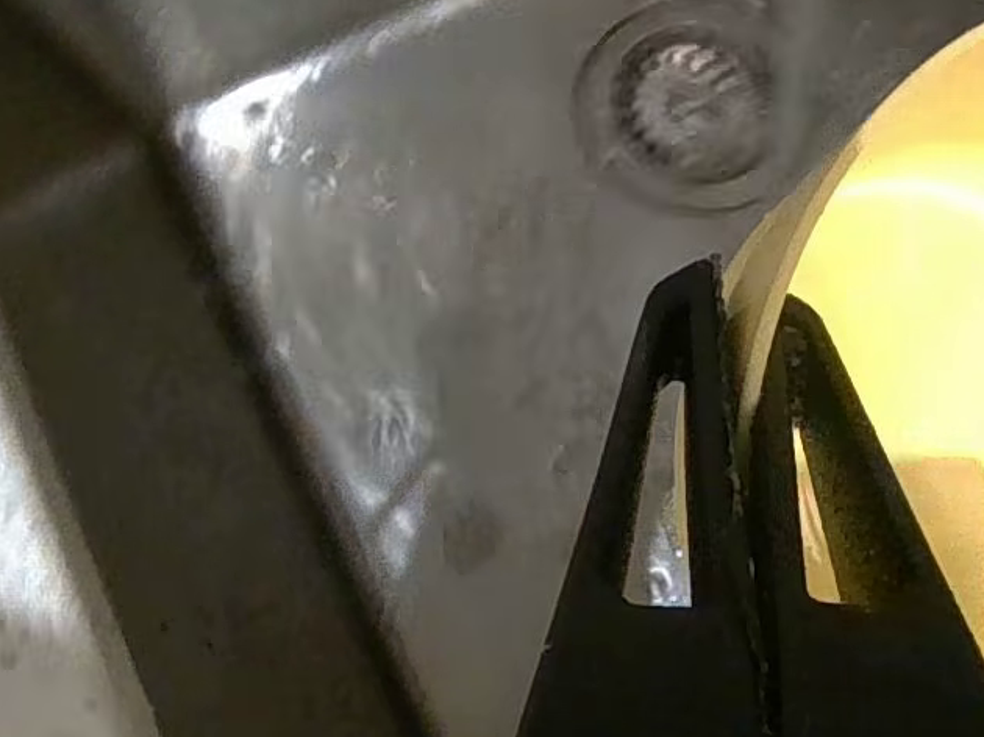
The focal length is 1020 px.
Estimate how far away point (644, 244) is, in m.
0.413
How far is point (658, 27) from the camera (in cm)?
43.1
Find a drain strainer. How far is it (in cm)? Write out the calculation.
Location: (673, 77)
Opposite edges: (661, 0), (695, 210)
Span in the image = √((695 − 661)² + (210 − 0)²) = 213 px
Real span ≈ 9.4 cm
Distance = focal length × real span ÷ span in the image = 1020 × 9.4 ÷ 213 = 45.0 cm
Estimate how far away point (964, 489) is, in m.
0.163
